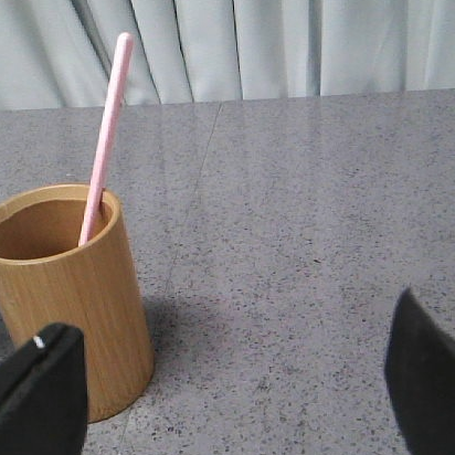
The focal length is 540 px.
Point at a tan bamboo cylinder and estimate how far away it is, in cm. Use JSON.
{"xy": [46, 279], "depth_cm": 28.1}
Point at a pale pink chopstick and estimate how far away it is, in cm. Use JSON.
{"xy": [123, 50], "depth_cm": 31.3}
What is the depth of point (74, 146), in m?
0.692
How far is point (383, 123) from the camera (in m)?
0.663
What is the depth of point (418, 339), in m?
0.099
